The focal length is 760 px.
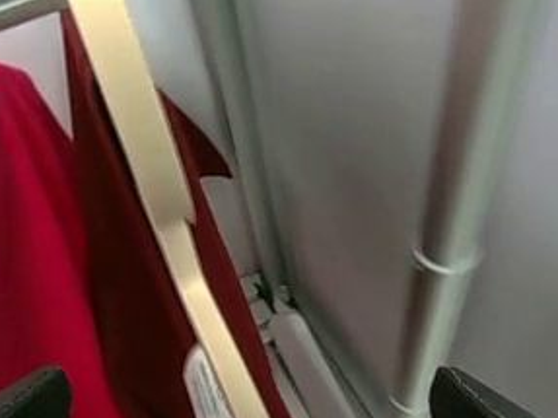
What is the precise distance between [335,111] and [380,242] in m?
0.08

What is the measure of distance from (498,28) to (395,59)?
5.04 inches

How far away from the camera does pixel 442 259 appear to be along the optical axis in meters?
0.26

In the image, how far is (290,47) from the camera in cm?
42.6

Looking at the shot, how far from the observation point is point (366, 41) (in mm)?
334

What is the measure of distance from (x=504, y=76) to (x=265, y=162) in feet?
1.21

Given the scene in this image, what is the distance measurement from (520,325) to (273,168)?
28.6cm

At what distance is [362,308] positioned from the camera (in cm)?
53.5

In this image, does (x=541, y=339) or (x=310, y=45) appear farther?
(x=310, y=45)

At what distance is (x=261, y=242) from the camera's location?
2.114 feet

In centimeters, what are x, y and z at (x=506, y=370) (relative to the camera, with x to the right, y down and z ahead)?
(10.3, 7.4, 34.3)

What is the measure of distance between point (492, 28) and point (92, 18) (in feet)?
0.36

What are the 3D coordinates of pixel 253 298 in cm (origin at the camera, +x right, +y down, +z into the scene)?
(-2.3, 8.2, 69.1)

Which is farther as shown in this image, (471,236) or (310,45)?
(310,45)

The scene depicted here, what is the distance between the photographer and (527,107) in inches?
9.39

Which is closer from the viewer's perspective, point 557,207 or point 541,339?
point 557,207

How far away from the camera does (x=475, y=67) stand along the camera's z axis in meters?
0.20

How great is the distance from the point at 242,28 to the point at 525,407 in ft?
0.88

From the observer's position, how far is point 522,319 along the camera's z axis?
12.11 inches

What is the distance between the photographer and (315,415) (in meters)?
0.62

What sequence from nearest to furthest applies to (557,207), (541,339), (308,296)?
(557,207), (541,339), (308,296)

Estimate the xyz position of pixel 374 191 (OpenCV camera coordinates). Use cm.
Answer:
(5.0, -0.9, 40.5)

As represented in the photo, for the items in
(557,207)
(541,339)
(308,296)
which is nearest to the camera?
(557,207)
